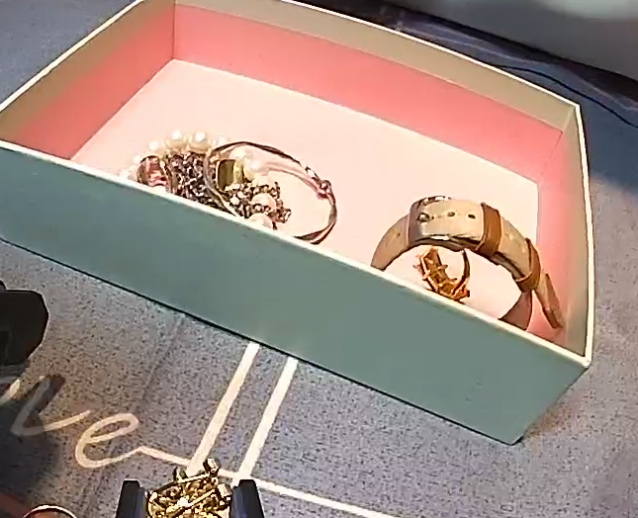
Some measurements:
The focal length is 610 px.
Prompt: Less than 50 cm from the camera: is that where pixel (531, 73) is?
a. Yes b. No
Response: a. Yes

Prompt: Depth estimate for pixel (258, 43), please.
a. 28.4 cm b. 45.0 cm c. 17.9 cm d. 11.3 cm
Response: a. 28.4 cm

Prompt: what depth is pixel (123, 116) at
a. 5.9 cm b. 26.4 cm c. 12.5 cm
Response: b. 26.4 cm

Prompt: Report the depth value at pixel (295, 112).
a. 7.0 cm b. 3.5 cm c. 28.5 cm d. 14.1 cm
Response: c. 28.5 cm

